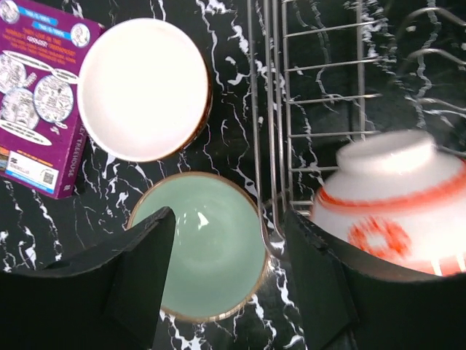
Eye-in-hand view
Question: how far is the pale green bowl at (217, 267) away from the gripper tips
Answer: About 4.8 inches.

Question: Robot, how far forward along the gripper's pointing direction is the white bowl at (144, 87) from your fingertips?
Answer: About 4.9 inches.

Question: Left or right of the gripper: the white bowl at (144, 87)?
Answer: Left.

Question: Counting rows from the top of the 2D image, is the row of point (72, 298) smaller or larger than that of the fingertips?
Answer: Larger.

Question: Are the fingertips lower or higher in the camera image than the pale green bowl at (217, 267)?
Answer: Higher.

